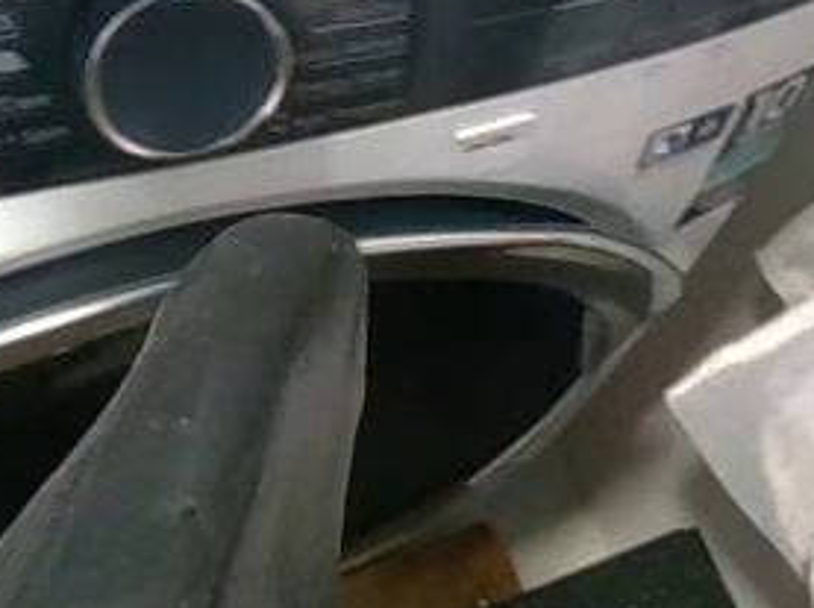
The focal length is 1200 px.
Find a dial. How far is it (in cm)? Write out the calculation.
Location: (186, 63)
Opposite edges: (81, 78), (289, 40)
Apparent size = √((289 - 81)² + (78 - 40)²) = 211 px
Actual size ≈ 4.8 cm
Depth = focal length × actual size / apparent size = 1200 × 4.8 / 211 = 27.3 cm
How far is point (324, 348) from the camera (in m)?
0.082
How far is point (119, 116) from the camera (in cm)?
27.4
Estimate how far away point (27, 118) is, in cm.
26.9
